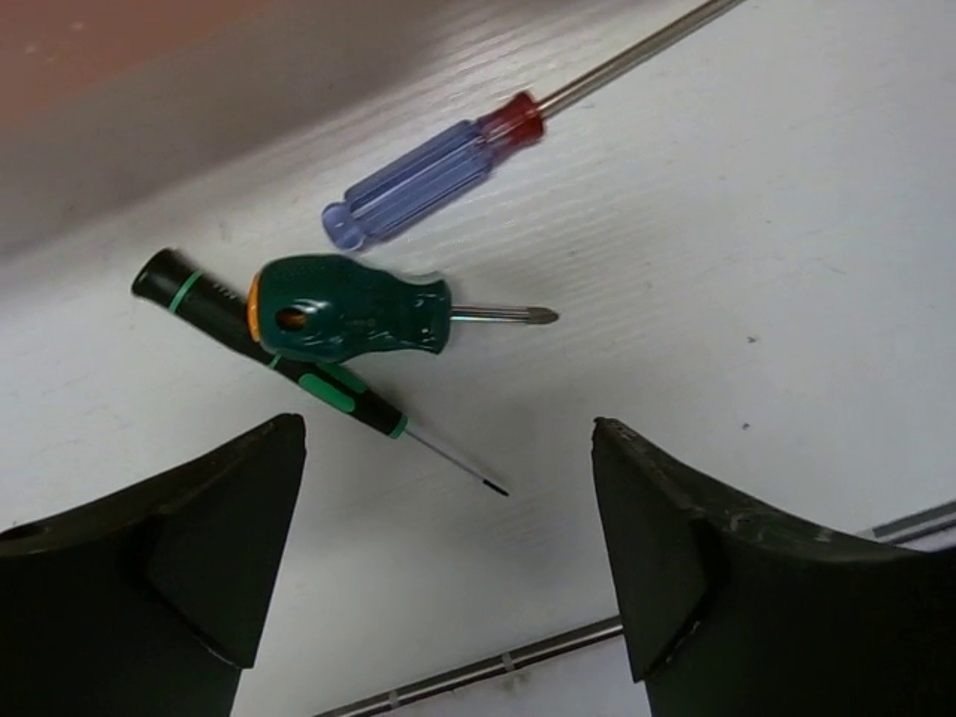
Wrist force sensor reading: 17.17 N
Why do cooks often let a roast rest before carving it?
Resting lets the juices settle back into the meat, so less of them run out when it is carved.
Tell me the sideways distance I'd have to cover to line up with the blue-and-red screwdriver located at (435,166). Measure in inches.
left 0.2
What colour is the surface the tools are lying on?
White.
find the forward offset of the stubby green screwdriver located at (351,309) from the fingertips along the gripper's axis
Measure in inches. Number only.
1.6
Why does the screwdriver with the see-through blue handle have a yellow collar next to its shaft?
The collar next to its shaft is actually red, not yellow.
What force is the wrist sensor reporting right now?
The wrist sensor is reporting a force of 17.17 N.
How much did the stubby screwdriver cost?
Can't tell from the photo.
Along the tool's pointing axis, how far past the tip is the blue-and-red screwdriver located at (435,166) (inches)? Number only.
3.0
